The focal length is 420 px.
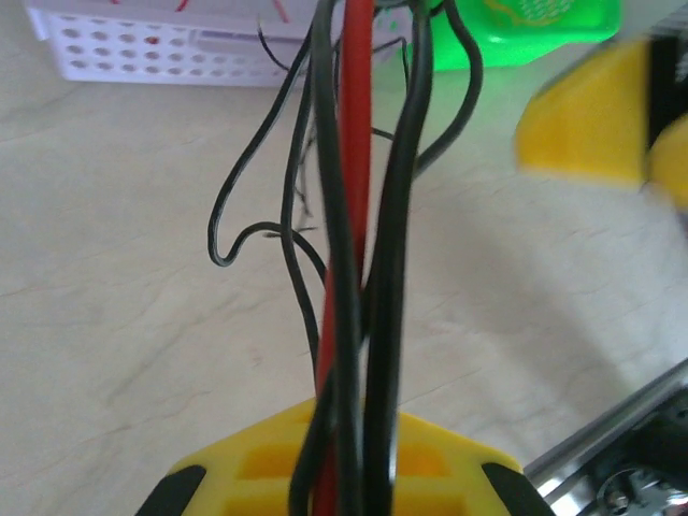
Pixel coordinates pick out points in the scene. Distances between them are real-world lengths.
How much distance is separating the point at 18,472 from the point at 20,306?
92mm

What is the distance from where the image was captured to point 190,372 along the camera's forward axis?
277 mm

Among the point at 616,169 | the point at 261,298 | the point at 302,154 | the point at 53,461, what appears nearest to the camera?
the point at 616,169

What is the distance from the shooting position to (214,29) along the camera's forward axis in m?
0.254

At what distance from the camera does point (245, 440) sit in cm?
7.2

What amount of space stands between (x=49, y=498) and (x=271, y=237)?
0.206m

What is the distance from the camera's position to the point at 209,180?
31.2 cm

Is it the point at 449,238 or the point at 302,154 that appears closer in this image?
the point at 302,154

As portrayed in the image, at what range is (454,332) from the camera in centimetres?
36.8

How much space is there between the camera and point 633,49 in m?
0.155

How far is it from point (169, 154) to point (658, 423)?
53.2 cm

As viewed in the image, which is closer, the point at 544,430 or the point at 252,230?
the point at 252,230

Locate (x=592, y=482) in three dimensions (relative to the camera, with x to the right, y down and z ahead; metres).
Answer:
(0.238, 0.208, 0.390)

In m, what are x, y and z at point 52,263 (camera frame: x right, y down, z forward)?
(-0.177, 0.003, 0.259)

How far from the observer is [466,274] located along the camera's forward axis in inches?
15.31

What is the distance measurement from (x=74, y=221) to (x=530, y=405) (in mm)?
396

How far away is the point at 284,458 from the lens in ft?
0.237
